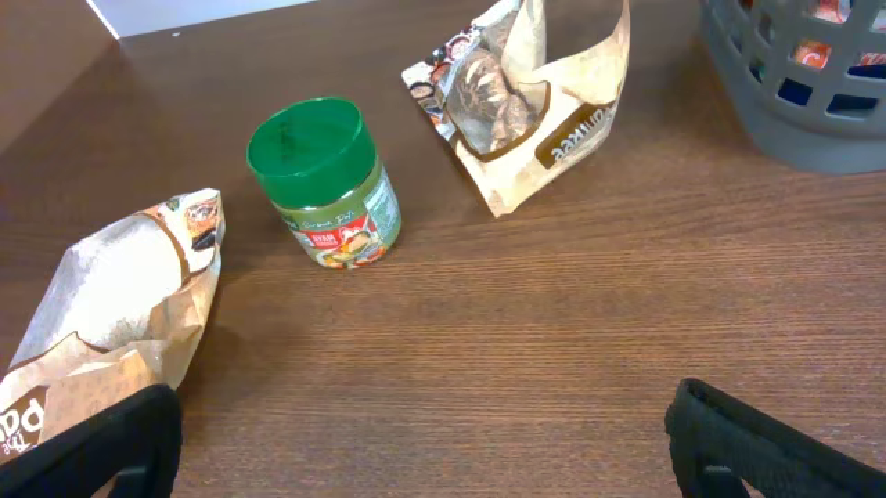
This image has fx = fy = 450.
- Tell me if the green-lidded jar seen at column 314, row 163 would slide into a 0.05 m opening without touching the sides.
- no
